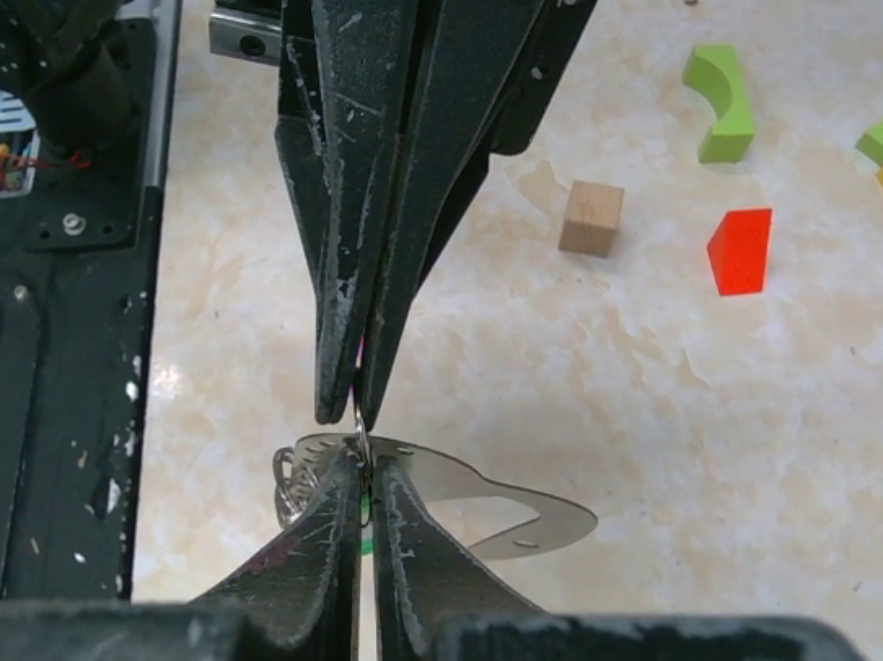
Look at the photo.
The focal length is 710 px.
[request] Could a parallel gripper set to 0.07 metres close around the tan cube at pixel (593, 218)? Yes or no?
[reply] Yes
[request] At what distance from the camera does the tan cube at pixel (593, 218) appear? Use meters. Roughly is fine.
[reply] 0.40 metres
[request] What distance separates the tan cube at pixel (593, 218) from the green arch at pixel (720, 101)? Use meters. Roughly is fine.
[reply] 0.14 metres
